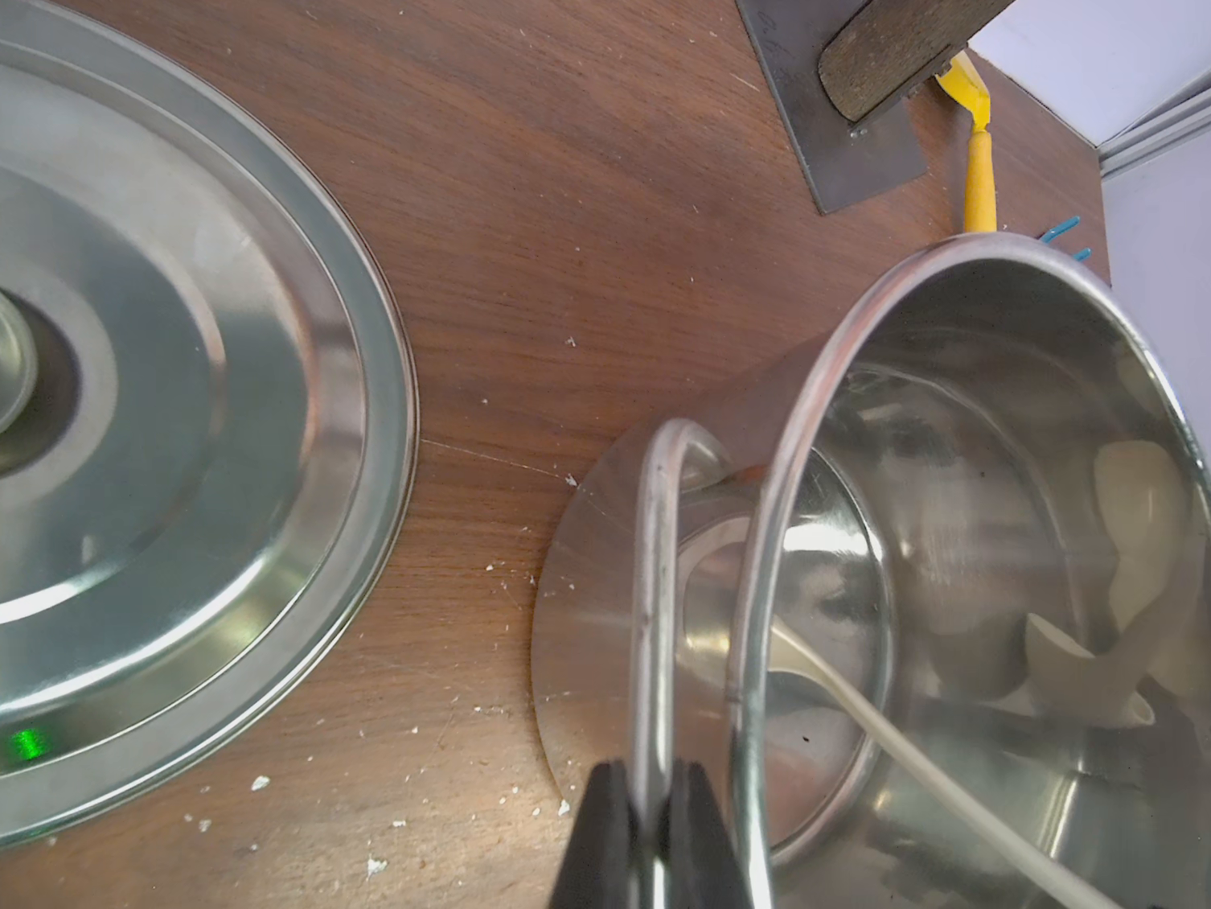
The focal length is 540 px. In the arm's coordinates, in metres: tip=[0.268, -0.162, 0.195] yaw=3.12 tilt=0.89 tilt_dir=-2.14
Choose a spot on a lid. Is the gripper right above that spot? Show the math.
Lid: at (341, 295)
Where the gripper would land: (435, 665)
Gap right in the picture ≈ -0.055 m
Gap up in the picture ≈ 0.142 m
Picture right, in the arm's axes = (cos(yaw), sin(yaw)) = (cos(3.12), sin(3.12)) = (-1.000, 0.022)
Picture up, in the arm's axes = (-sin(yaw), cos(yaw)) = (-0.022, -1.000)
Move = gap right × picture right + gap up × picture up = -0.055 × (-1.000, 0.022) + 0.142 × (-0.022, -1.000) = (0.052, -0.143) m
Target = tip + move = (0.268, -0.162) + (0.052, -0.143) = (0.320, -0.305) m
Distance to move = √(0.052² + (-0.143)²) = 0.152 m
Lined up (within 0.02 m)? 0.152 ≥ 0.02, so no
